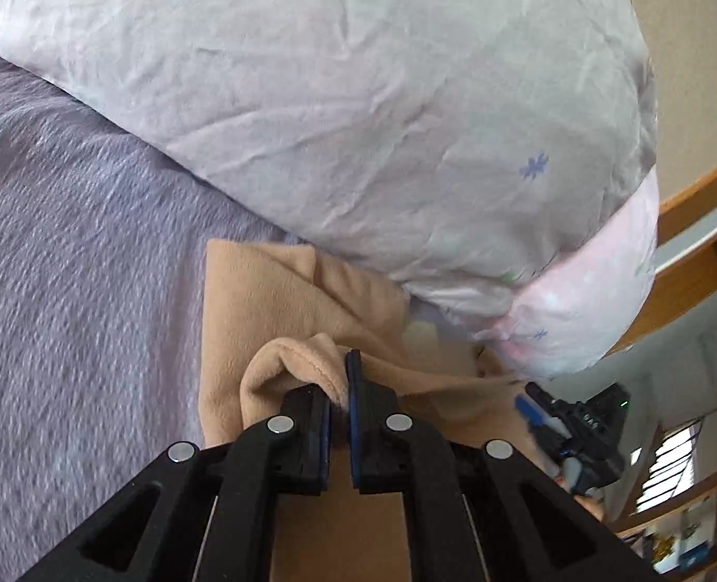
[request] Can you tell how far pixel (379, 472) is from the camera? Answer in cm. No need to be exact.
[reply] ~7 cm
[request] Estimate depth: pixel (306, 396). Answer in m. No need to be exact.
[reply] ~0.09 m
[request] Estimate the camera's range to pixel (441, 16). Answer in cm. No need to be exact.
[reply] ~8 cm
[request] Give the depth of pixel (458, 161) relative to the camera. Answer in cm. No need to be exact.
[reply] ~13 cm
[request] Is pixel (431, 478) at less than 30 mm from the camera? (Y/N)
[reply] N
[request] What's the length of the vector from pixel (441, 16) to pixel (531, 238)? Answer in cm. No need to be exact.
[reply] ~17 cm
